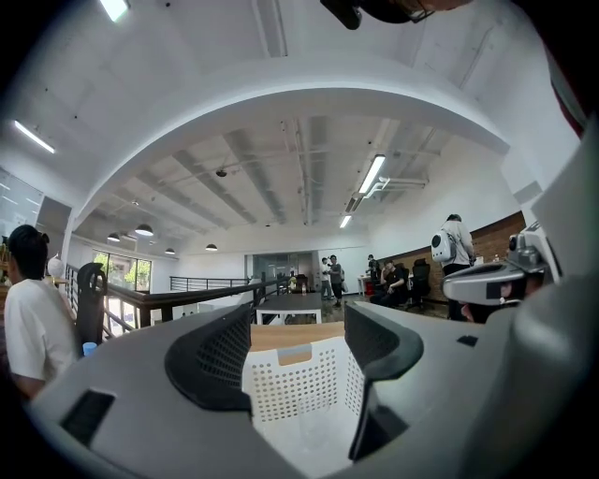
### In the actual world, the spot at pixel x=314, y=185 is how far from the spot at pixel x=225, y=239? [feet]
15.1 feet

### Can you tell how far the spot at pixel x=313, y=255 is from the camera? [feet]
19.4 feet

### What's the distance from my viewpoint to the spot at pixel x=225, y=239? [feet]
19.6 feet

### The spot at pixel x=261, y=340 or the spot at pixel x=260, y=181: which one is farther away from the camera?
the spot at pixel x=260, y=181

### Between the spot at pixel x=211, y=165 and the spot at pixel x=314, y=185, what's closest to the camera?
the spot at pixel x=211, y=165

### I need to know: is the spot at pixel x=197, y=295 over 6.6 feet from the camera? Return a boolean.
false

